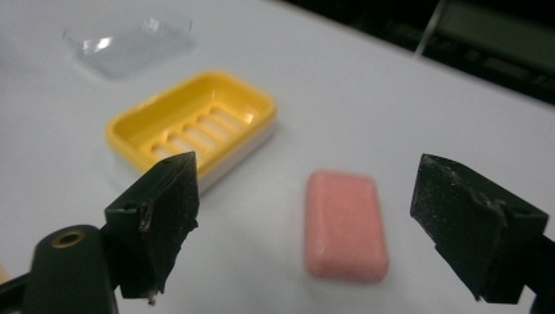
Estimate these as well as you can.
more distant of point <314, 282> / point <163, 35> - Point <163, 35>
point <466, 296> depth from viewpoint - 20 cm
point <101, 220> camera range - 21 cm
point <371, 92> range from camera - 36 cm
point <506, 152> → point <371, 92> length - 16 cm
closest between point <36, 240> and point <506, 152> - Point <36, 240>
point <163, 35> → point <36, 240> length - 31 cm
